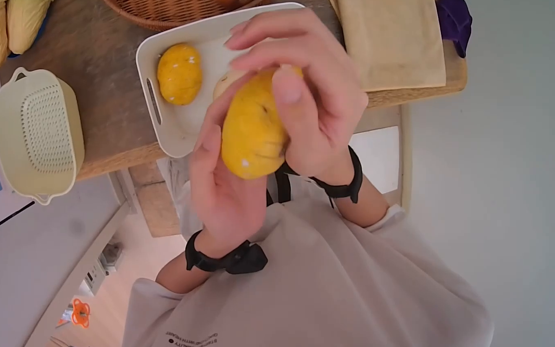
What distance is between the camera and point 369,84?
1.349ft

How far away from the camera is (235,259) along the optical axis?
0.954ft

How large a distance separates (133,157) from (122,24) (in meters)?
0.245

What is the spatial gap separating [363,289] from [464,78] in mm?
584

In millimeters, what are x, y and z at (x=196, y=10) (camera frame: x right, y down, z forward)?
(-121, -263, 326)

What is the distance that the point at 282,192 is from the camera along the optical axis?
0.402 m

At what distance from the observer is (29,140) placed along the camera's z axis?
1.067ft

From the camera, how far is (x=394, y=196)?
59.05 inches

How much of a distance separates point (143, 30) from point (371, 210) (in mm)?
464

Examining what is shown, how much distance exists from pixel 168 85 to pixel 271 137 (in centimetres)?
23.5

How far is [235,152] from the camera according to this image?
17.4cm

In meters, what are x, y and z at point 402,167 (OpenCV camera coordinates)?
(0.785, -0.027, 1.425)

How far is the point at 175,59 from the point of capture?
301 mm

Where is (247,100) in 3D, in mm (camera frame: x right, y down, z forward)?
(-18, -47, 156)

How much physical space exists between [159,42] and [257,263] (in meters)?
0.304

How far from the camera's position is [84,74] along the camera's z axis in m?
0.319

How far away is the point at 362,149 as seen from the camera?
1.426 metres
